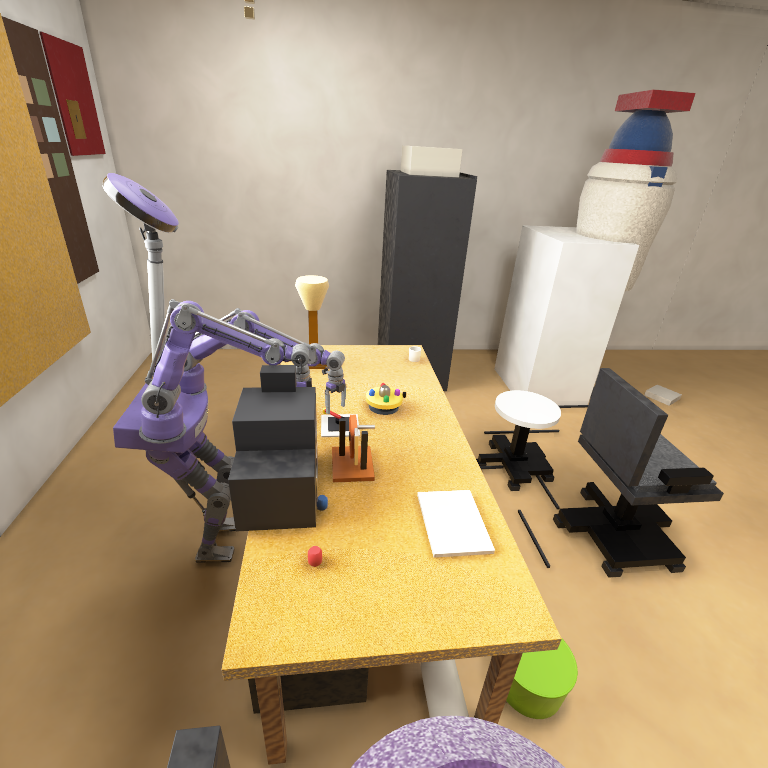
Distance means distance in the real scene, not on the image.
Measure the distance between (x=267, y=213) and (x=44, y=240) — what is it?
1.752 metres

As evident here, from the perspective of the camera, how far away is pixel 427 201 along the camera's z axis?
10.124 ft

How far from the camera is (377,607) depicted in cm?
122.8

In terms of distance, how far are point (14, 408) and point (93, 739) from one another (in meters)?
1.699

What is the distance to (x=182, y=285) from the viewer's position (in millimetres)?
4035

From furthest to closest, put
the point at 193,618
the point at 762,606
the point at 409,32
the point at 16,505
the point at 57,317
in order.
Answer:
the point at 409,32 → the point at 57,317 → the point at 16,505 → the point at 762,606 → the point at 193,618

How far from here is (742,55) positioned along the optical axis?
3678 mm

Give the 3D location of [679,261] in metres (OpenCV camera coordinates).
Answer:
(3.038, -1.259, 4.510)

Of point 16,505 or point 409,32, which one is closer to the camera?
point 16,505

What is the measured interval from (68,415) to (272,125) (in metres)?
2.643

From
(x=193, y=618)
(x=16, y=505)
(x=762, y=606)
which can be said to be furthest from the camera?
(x=16, y=505)

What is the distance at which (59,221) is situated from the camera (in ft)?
8.640

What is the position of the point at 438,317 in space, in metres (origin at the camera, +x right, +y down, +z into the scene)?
(0.437, -0.534, 3.519)

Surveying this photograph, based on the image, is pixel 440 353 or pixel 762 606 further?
pixel 440 353

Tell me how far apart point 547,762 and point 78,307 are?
330.8 cm

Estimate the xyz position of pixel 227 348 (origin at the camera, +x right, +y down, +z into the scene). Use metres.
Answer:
(-1.563, -0.354, 4.380)

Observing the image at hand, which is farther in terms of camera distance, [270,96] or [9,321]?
[270,96]

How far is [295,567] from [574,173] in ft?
13.536

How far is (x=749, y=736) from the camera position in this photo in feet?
5.415

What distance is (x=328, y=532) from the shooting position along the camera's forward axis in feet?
4.769

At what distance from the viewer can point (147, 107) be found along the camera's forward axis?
3367 millimetres

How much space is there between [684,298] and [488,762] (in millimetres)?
5465

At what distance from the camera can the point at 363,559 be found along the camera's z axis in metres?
1.367
